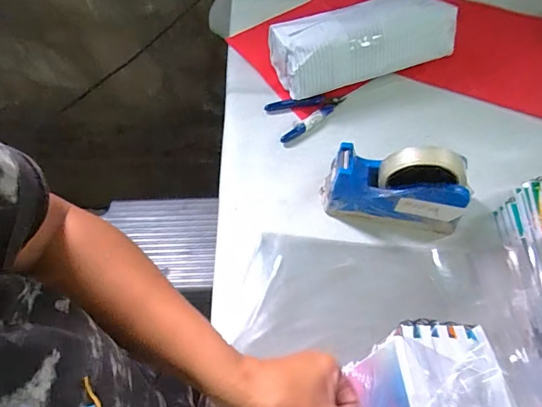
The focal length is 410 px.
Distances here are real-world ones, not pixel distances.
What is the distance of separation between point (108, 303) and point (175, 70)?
919 millimetres

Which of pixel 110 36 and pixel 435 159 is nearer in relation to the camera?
pixel 435 159

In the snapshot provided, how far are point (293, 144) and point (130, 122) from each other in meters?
0.845

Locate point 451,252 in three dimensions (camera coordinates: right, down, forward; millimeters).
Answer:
(219, 60, 492)

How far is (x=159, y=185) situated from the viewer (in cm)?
131.9

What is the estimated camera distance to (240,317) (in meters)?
0.452

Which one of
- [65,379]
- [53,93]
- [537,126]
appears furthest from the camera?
[53,93]

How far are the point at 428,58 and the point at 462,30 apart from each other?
0.068m

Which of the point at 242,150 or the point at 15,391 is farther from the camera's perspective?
the point at 242,150

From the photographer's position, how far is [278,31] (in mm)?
562

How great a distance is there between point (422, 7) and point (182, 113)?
0.817m

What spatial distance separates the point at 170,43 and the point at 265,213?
0.679 meters

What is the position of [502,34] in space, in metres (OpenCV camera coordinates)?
(0.364, -0.265, 0.637)

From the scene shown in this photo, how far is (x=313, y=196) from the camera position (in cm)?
53.5

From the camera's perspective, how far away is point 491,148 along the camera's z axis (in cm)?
56.4

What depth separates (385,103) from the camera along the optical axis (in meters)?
0.595

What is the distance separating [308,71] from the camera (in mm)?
563

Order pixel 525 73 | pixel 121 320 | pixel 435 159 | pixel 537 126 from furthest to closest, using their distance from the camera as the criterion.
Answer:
pixel 525 73
pixel 537 126
pixel 435 159
pixel 121 320

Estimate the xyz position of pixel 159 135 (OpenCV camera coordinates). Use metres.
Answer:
(-0.347, -0.213, 1.265)

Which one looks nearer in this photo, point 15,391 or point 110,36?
point 15,391

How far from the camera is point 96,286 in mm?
302

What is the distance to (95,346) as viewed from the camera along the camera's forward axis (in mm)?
238

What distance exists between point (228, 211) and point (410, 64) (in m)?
0.351
